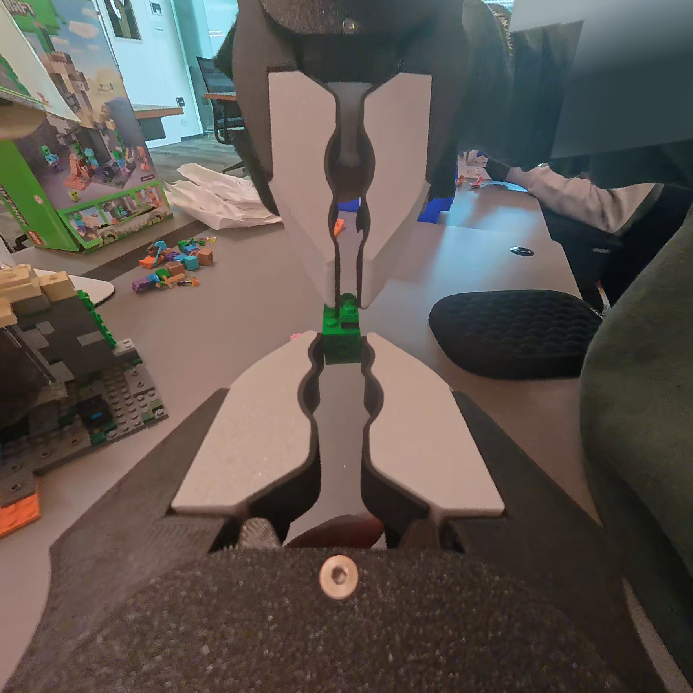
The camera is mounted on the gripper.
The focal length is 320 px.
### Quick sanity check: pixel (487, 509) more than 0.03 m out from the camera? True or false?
true

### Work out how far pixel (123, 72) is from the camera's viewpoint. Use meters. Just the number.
4.290

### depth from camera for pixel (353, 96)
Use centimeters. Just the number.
15.3

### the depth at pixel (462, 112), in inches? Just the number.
8.9

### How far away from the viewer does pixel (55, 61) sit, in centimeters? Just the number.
40.2

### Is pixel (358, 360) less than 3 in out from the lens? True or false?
false

